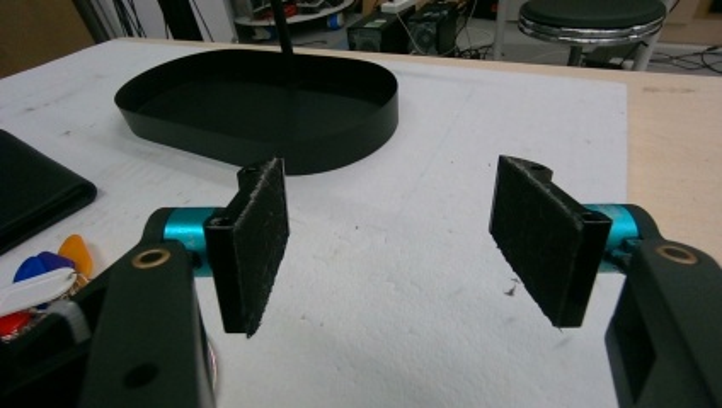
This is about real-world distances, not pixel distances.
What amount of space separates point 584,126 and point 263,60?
32.8cm

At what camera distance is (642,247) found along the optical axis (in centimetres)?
7.0

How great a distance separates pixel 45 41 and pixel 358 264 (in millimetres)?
2042

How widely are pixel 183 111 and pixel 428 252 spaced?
314 millimetres

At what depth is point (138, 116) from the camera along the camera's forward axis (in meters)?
0.33

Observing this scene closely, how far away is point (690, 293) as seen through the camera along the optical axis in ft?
0.20

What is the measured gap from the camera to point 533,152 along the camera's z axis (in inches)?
10.44

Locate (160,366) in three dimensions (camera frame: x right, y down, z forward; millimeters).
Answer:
(-26, 22, 49)

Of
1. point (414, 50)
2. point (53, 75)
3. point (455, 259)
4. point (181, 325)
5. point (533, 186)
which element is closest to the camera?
point (181, 325)

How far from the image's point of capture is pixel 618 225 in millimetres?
80

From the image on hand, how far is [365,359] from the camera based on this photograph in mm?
163

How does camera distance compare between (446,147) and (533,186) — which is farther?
(446,147)

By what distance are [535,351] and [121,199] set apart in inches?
11.37

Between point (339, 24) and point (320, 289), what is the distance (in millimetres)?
3085

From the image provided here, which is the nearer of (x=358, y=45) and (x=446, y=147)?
(x=446, y=147)

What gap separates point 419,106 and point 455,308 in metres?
0.21

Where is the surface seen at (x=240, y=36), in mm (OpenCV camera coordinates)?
(-935, -1308, 2879)

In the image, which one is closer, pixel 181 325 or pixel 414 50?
pixel 181 325

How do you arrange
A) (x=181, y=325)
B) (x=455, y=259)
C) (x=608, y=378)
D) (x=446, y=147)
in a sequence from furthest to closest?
(x=446, y=147) → (x=455, y=259) → (x=608, y=378) → (x=181, y=325)

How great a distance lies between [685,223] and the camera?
20.1 cm

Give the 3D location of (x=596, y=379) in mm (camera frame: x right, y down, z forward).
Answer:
(93, 70, 145)

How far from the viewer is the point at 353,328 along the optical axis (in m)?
0.17

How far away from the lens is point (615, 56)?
5.724 ft
